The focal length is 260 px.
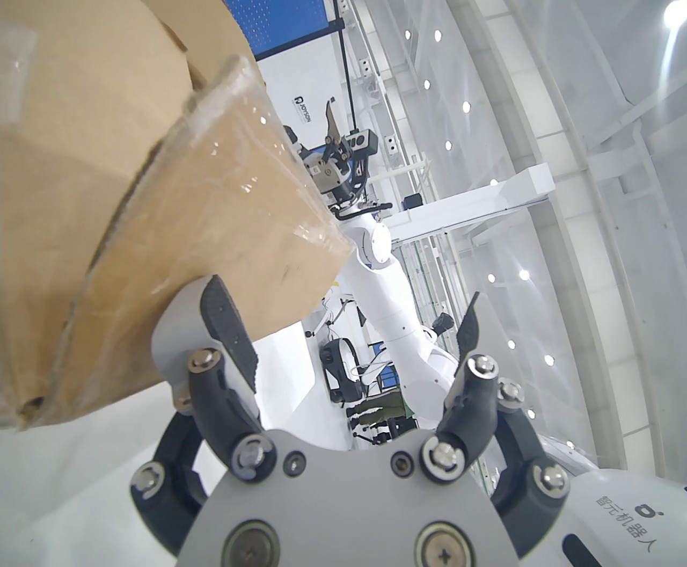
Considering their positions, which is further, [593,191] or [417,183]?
[417,183]

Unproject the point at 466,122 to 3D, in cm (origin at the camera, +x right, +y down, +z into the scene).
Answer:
(243.0, -338.7, 521.7)

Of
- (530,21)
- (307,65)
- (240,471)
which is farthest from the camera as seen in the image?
(530,21)

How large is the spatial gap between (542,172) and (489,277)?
2.735m

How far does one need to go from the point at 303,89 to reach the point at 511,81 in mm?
3974

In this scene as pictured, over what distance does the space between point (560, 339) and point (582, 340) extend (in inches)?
14.91

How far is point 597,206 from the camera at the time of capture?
13.157 ft

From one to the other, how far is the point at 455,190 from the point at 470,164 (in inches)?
24.88

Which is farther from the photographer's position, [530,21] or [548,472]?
[530,21]

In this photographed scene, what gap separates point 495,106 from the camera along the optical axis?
466.6 centimetres

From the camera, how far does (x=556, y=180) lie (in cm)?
409.2

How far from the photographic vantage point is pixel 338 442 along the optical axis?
2995 mm

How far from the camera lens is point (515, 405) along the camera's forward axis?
0.075 meters

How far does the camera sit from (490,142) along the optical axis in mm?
4844

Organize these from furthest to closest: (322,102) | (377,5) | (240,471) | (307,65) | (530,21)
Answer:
1. (377,5)
2. (530,21)
3. (322,102)
4. (307,65)
5. (240,471)

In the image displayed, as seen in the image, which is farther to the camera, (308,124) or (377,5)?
(377,5)

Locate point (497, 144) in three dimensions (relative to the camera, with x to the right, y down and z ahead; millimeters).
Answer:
(2802, -2661, 4737)

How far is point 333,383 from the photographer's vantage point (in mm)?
2964

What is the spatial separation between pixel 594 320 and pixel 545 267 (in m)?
1.278

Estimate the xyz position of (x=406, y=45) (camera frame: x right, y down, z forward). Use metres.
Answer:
(1.333, -5.646, 5.753)

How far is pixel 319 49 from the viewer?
80.27 inches

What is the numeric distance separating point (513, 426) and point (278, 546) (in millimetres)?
68

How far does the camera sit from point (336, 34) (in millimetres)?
1968
